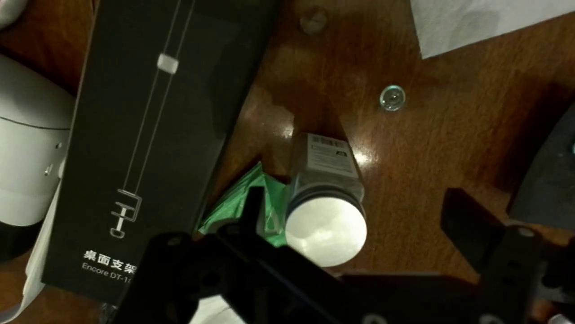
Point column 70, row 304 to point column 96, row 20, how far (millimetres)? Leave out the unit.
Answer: 290
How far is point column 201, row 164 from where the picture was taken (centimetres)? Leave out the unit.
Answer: 20.0
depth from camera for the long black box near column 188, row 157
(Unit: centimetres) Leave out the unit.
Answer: 19.8
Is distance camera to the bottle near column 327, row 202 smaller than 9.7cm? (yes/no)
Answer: no
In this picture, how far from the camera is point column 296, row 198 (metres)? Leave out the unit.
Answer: 0.169
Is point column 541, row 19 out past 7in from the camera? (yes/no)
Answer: yes
